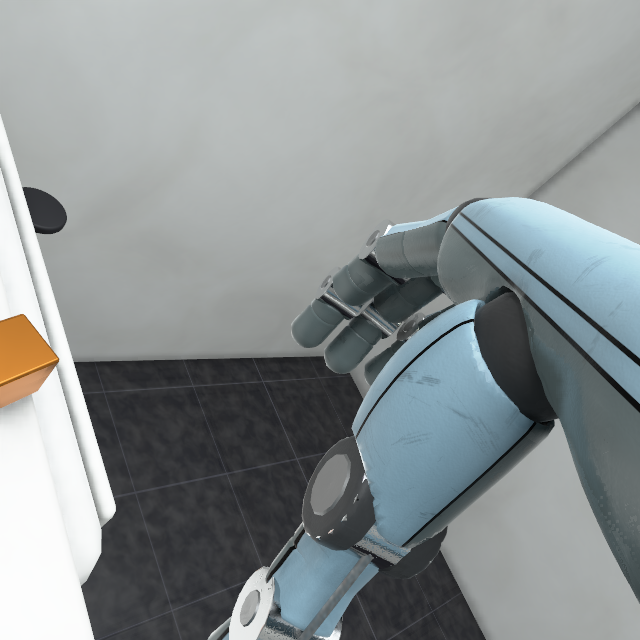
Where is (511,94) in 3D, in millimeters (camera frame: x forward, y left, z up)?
(1473, -473, 557)

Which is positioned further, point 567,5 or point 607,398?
point 567,5

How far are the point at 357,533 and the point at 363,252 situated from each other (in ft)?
0.38

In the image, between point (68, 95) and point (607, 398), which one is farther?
point (68, 95)

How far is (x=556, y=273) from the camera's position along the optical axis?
0.322 feet

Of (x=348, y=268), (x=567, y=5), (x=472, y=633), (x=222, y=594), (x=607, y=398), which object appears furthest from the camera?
(x=472, y=633)

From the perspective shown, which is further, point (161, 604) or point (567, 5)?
point (161, 604)

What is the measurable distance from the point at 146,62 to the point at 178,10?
10.1cm

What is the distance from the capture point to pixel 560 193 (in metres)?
1.93

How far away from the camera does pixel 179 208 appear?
1.30 metres

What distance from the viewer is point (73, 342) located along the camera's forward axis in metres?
1.57

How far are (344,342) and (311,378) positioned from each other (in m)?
2.06

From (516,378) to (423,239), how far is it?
0.245ft

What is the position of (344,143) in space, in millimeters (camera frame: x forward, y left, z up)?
(1358, -56, 402)

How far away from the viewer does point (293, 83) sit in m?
1.14

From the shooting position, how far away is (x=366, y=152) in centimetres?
142.1

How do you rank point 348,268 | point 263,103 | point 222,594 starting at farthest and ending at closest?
1. point 222,594
2. point 263,103
3. point 348,268

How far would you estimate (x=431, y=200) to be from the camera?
1.74 m

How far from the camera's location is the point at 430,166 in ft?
5.22

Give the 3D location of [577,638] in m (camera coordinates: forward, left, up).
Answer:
(1.853, -0.801, -0.990)

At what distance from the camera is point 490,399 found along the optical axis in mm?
102

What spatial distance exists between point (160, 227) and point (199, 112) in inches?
12.46

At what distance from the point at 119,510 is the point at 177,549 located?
179mm
